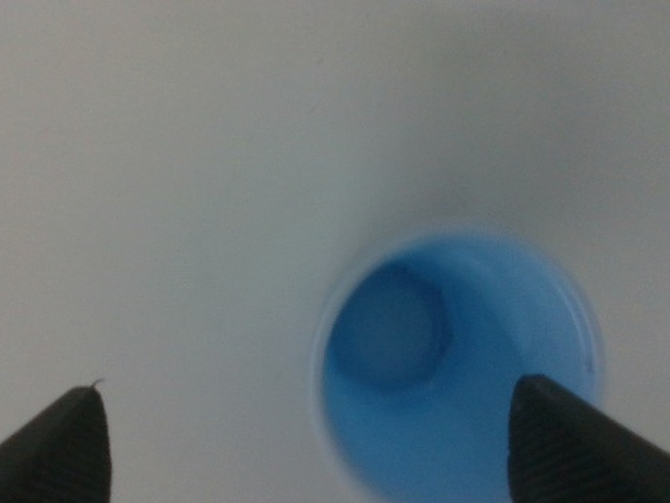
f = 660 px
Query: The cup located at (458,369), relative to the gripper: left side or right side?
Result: right
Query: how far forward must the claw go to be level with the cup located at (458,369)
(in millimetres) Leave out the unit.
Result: 110
